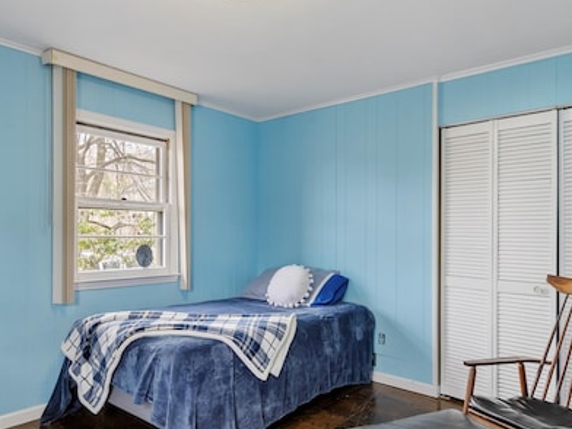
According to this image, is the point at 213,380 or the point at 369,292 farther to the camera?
the point at 369,292

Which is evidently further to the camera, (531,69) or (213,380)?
(531,69)

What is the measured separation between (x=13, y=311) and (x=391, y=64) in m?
2.99

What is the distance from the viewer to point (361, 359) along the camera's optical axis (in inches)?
137

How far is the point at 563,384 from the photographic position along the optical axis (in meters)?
2.77

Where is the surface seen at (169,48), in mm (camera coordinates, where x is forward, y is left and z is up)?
(2913, 752, 1073)

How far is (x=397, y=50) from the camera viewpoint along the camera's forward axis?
9.56ft

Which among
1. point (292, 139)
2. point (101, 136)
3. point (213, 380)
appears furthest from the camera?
point (292, 139)

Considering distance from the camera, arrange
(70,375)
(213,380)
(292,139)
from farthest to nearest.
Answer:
1. (292,139)
2. (70,375)
3. (213,380)

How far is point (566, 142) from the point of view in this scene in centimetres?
283

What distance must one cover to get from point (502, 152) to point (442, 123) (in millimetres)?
496

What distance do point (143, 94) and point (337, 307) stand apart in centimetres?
230

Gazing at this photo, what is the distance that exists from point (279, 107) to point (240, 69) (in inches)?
39.0

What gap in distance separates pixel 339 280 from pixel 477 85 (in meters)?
1.83

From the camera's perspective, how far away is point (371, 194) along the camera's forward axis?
3715 millimetres

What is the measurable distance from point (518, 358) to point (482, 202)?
1.32m

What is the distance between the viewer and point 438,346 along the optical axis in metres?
3.31

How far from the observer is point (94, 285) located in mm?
3178

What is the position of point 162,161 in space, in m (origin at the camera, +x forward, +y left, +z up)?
(3.78, 1.04, 0.45)

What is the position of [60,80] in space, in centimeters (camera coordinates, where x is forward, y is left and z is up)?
(299, 150, 89)

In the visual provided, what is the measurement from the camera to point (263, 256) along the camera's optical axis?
14.7 feet

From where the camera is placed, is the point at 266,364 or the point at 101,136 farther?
the point at 101,136

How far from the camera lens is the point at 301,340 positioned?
2937 mm
